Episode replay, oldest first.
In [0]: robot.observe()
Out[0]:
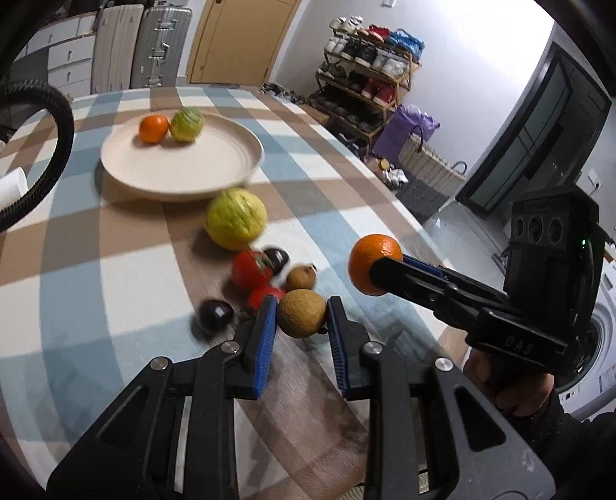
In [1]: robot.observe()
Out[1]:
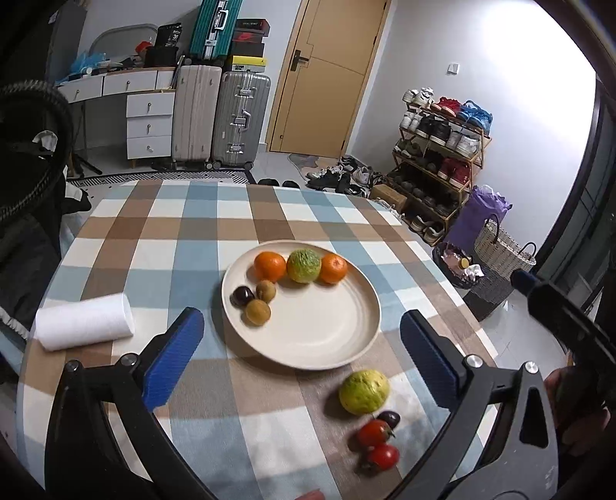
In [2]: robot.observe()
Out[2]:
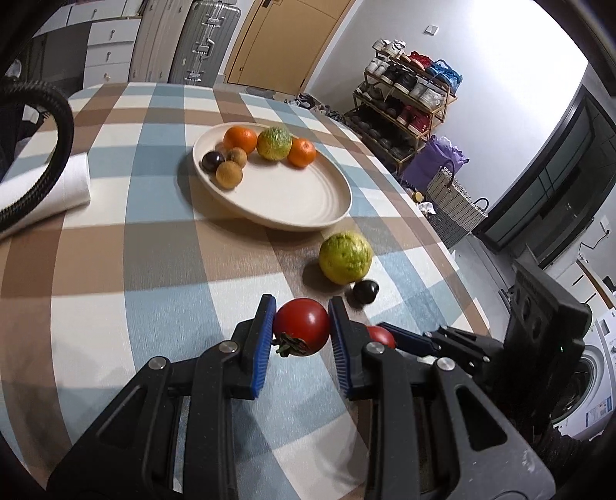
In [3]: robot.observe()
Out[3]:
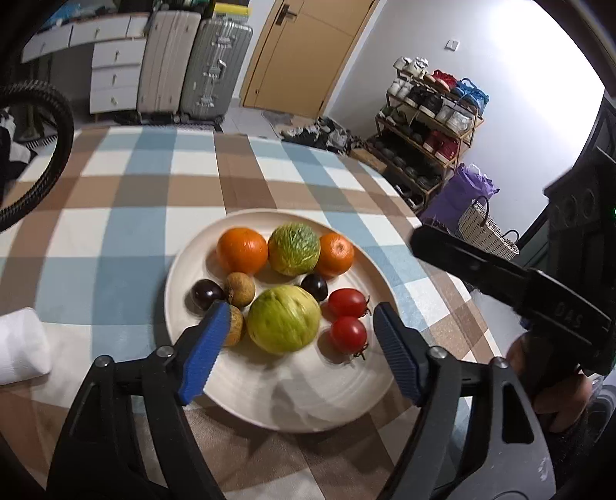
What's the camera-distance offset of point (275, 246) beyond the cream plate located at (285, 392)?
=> 55 millimeters
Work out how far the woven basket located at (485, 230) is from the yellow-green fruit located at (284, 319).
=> 1164 millimeters
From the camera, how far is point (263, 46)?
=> 1725 millimeters
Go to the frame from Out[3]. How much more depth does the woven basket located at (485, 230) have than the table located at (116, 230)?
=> 693 millimeters
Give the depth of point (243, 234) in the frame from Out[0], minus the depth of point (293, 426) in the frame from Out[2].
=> 52 millimeters
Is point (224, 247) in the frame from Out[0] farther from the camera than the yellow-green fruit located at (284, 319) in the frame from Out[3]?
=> yes
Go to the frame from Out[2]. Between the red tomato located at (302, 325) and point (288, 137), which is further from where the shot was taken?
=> point (288, 137)
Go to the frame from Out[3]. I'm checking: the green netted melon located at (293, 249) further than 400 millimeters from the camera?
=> no
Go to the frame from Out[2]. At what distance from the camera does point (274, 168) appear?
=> 328 millimeters
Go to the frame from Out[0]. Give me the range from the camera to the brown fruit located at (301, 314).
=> 112 millimeters
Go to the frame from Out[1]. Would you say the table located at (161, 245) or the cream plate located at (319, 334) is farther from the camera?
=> the table
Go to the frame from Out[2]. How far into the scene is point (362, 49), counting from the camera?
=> 1903 millimeters
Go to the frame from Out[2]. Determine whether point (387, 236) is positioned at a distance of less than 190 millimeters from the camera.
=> no
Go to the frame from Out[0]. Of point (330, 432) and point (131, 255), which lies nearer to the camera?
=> point (330, 432)
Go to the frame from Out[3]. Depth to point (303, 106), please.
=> 2451 millimeters
